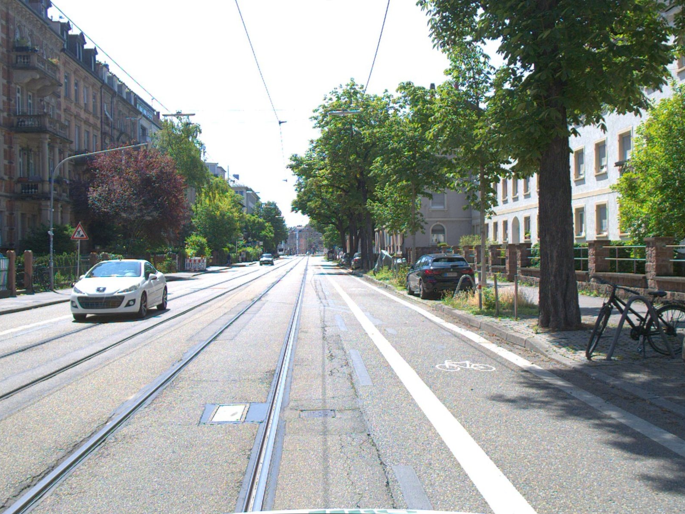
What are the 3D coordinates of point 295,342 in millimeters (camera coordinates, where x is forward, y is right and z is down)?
(11273, -770, 1330)

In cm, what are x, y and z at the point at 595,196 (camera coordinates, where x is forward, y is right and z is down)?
(3563, 1291, -295)

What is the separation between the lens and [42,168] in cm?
4394

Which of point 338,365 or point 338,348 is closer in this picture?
point 338,365

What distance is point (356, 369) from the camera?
868cm

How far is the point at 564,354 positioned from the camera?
9.78 meters

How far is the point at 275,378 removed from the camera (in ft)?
26.5

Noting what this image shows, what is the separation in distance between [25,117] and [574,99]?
36869mm

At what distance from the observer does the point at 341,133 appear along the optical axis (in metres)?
53.0

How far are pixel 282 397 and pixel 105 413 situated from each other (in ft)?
5.59

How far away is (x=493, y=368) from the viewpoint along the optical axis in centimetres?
874

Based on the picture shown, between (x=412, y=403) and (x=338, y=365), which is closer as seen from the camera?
(x=412, y=403)

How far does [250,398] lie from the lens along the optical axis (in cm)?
691

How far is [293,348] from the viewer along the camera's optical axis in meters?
10.4

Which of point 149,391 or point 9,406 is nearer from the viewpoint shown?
point 9,406

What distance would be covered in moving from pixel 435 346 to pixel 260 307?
8157mm

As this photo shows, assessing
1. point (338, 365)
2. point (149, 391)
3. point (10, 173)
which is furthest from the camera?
point (10, 173)

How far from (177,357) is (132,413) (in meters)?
3.52

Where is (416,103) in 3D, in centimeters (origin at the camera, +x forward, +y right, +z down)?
(1887, 202, -397)

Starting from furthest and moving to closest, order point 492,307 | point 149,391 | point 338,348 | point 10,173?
point 10,173
point 492,307
point 338,348
point 149,391

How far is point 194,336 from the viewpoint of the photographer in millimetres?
12175

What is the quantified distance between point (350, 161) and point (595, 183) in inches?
1079

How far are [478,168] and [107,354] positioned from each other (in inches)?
479
